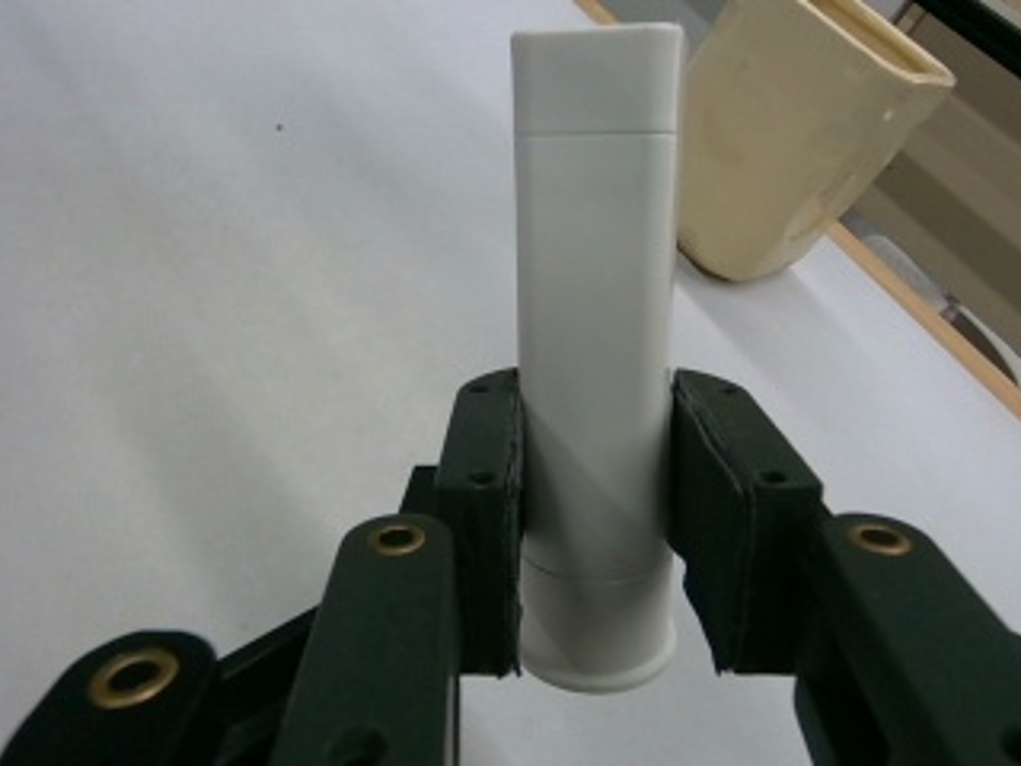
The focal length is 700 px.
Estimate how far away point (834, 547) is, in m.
0.07
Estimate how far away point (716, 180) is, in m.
0.29
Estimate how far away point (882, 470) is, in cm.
27.8
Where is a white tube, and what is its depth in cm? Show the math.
Location: (591, 320)
Opposite edges: (521, 357), (668, 357)
Size in the image = 668 - 521 = 147 px
Real size ~ 1.8 cm
Distance from the camera = focal length * real size / size in the image = 700 * 1.8 / 147 = 8.6 cm
